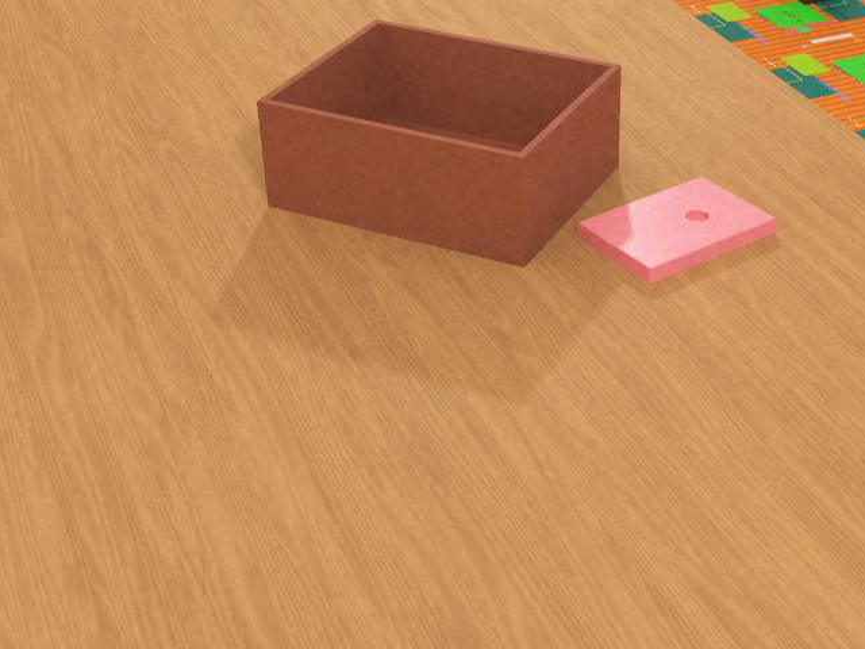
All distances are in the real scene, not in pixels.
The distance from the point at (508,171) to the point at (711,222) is 13 centimeters.
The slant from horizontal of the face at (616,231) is 0°.
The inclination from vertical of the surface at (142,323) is 90°.
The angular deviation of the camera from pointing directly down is 57°.
